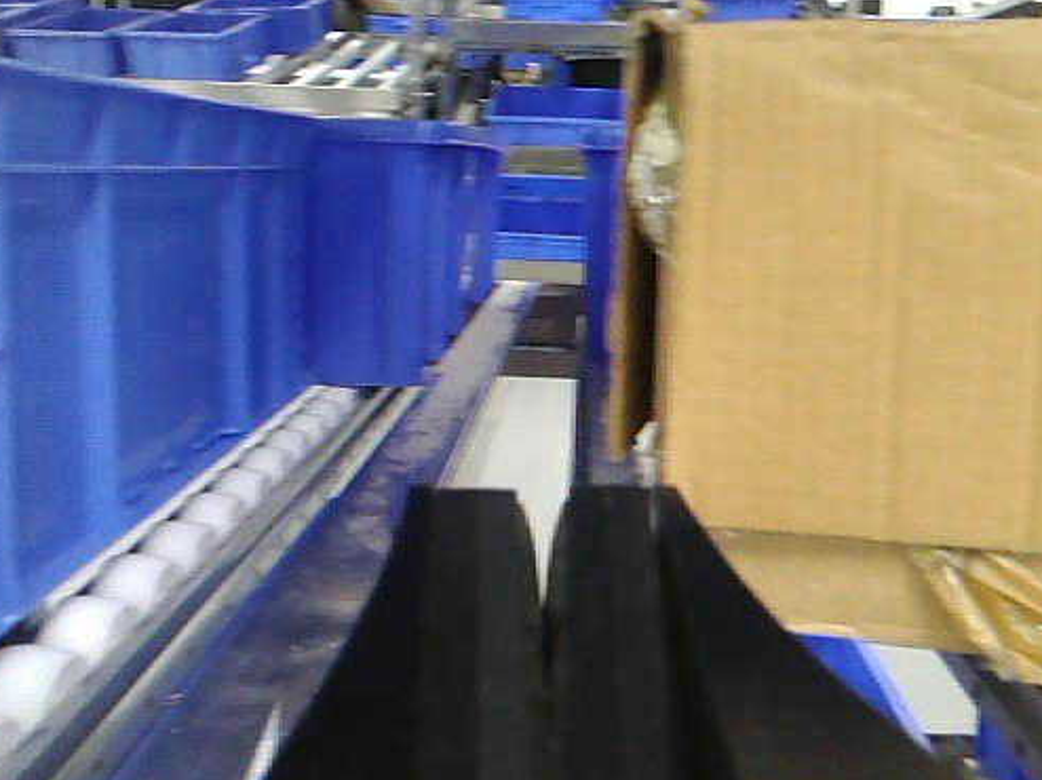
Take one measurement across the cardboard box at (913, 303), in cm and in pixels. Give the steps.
Actual size ≈ 18.3 cm
Endpoints: (913, 24), (913, 641)
Size in the image = 641 - 24 = 617 px
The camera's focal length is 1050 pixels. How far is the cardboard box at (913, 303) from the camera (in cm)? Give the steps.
Depth = focal length · actual size / size in the image = 1050 · 18.3 / 617 = 31.1 cm
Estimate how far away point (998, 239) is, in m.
0.300
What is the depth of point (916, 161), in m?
0.302
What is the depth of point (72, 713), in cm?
28.8
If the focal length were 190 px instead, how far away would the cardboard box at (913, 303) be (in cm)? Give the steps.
Depth = focal length · actual size / size in the image = 190 · 18.3 / 617 = 5.6 cm
